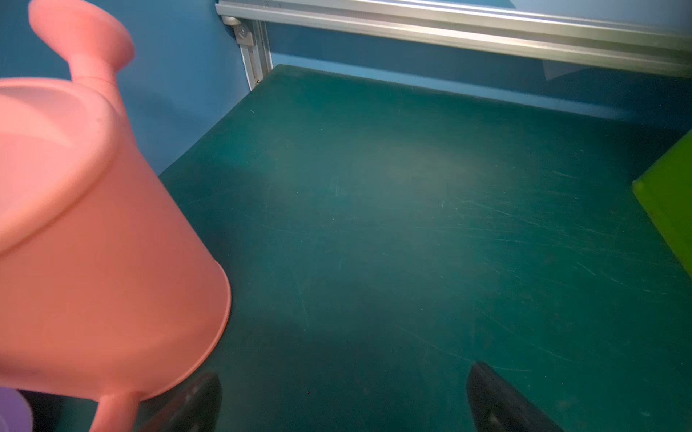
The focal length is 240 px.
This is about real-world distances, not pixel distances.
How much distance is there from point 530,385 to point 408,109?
0.961ft

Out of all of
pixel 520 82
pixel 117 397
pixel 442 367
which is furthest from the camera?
pixel 520 82

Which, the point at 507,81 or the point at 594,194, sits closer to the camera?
the point at 594,194

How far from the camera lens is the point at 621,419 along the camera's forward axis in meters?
0.131

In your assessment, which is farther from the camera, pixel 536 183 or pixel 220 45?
pixel 220 45

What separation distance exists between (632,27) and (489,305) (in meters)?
0.295

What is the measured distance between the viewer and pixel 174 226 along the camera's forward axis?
0.107m

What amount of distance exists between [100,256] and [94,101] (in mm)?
51

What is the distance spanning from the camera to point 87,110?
82 mm

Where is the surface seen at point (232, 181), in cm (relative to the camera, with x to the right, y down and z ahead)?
(-10.8, -2.9, 23.3)

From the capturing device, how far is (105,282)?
77mm

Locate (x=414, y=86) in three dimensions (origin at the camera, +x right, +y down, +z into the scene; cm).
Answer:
(9.8, -17.0, 36.9)

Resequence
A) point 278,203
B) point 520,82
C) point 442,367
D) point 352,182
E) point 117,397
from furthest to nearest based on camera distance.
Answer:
point 520,82 > point 352,182 > point 278,203 > point 442,367 > point 117,397

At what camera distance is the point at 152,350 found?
0.102 m

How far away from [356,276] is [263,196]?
0.365 feet

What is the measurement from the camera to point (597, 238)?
0.211 meters

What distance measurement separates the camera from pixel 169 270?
0.102 m

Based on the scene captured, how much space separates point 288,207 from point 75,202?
153 millimetres

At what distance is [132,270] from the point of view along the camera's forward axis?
8.4cm

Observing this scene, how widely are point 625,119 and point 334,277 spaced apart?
16.74 inches

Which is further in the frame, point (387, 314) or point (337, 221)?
point (337, 221)

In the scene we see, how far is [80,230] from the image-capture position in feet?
0.221

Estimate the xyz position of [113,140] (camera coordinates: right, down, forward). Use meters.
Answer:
(-0.074, -0.022, 0.079)
